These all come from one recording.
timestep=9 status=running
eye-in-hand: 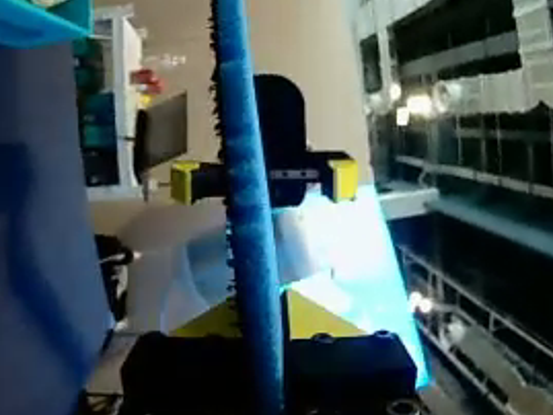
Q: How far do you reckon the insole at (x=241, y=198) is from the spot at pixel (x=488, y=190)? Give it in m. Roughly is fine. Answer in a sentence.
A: They're about 7.0m apart.
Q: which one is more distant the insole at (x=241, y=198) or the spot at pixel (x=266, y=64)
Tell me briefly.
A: The spot at pixel (x=266, y=64), I'd say.
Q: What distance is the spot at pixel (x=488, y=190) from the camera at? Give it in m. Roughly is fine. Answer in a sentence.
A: The spot at pixel (x=488, y=190) sits about 6.2m away.
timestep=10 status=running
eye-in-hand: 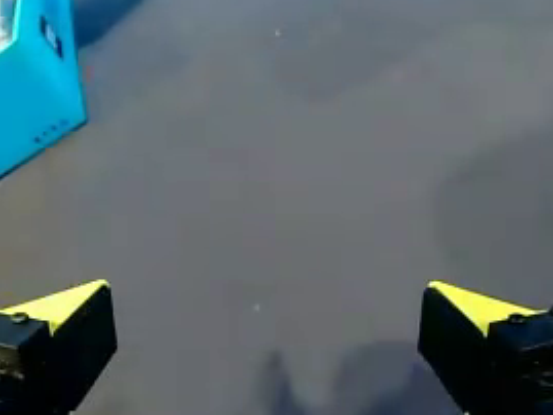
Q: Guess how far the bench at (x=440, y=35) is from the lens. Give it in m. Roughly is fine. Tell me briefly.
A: About 0.4m from the camera.
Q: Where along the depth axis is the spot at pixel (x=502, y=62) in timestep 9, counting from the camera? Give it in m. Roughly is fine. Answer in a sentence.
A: The depth is 5.2m.
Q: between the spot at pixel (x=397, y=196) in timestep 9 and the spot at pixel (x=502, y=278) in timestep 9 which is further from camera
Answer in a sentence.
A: That's the spot at pixel (x=397, y=196) in timestep 9.
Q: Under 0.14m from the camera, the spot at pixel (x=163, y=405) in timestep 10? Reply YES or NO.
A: NO
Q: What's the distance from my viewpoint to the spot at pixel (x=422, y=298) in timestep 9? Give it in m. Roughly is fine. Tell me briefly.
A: Looks like 7.7m.
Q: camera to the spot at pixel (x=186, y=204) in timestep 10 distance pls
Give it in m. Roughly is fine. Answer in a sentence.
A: It's 0.4m away.
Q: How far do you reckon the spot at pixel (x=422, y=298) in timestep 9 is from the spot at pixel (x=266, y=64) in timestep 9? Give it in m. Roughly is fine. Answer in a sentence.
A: It's about 6.6m.
